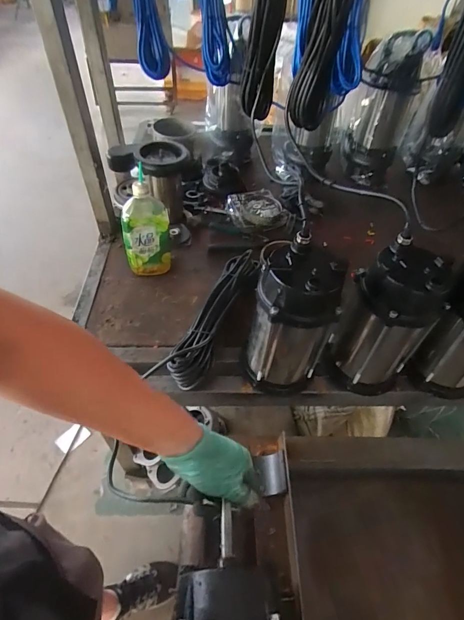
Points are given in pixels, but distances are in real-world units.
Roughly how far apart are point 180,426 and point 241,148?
1.000 meters

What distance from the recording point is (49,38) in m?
0.683

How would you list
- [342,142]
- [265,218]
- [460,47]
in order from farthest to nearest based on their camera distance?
1. [342,142]
2. [265,218]
3. [460,47]

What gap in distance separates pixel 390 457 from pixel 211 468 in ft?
1.126

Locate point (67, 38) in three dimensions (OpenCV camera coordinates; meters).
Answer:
(-0.297, -0.490, 0.660)

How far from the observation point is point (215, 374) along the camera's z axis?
691 mm

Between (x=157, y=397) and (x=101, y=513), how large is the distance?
3.716ft

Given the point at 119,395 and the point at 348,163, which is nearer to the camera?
the point at 119,395

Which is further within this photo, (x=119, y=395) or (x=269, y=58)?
(x=269, y=58)

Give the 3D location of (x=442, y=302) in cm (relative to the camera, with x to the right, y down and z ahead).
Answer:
(31.6, -1.1, 54.8)

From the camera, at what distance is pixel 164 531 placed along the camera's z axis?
4.101 feet

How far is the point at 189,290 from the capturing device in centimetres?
83.9

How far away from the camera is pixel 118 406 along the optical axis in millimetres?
387

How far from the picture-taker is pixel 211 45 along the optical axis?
88.1 cm

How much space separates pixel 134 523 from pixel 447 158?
1584 mm

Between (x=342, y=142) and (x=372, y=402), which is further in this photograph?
(x=342, y=142)

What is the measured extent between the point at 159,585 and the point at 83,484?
0.455m

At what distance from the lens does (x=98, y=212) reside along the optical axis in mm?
949

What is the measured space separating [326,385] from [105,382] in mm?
438

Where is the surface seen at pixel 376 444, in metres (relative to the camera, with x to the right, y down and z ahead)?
(0.242, 0.225, 0.610)

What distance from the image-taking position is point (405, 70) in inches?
38.15

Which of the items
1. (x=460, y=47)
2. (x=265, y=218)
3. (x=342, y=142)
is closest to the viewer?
(x=460, y=47)

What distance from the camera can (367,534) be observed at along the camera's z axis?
0.621 metres
